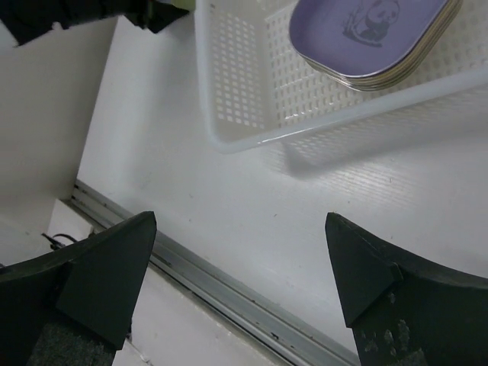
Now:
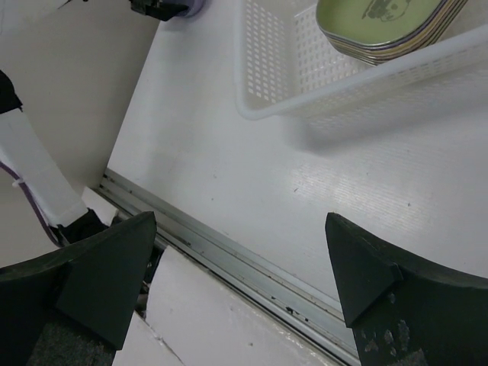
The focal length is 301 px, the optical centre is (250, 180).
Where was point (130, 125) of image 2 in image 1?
[97, 133]
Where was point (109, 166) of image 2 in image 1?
[79, 177]
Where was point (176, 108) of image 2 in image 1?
[145, 117]
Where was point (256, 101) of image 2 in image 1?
[227, 128]
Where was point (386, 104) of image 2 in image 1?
[366, 127]
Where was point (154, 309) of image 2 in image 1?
[139, 333]
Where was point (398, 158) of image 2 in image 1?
[379, 186]
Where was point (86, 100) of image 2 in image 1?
[45, 107]
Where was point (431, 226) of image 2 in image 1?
hidden
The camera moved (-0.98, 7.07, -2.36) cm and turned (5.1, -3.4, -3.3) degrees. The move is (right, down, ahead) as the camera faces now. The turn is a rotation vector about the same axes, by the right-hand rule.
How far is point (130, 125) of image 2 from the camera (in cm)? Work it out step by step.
In image 1: (97, 133)
Lens distortion: small
With the camera's turn undone = (97, 133) rotated by (-5.1, 3.4, 3.3) degrees = (122, 153)
Parallax in y = 153 - 125 = 28 px
Pixels from centre = 153 - 180 = -27 px
Depth = (focal length * move down - pixels from centre * move ahead) / parallax = (301 * 7.07 - (-27) * (-2.36)) / 28 = (2128.07 - 63.72) / 28 = 2064.35 / 28 = 73.7 cm
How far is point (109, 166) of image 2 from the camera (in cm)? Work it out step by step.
In image 1: (79, 177)
Lens distortion: small
With the camera's turn undone = (79, 177) rotated by (-5.1, 3.4, 3.3) degrees = (101, 194)
Parallax in y = 194 - 166 = 28 px
Pixels from centre = 194 - 180 = 14 px
Depth = (focal length * move down - pixels from centre * move ahead) / parallax = (301 * 7.07 - 14 * (-2.36)) / 28 = (2128.07 - (-33.04)) / 28 = 2161.11 / 28 = 77.2 cm
